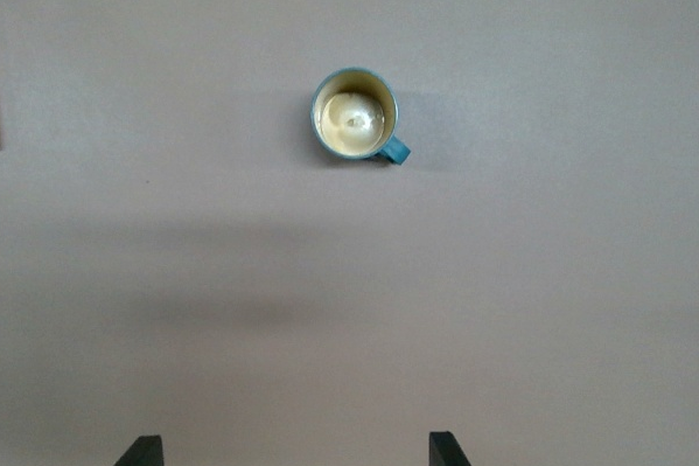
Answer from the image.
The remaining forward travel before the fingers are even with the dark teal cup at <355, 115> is 37.7 centimeters.
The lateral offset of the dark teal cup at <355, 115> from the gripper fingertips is 4.5 centimeters to the right.
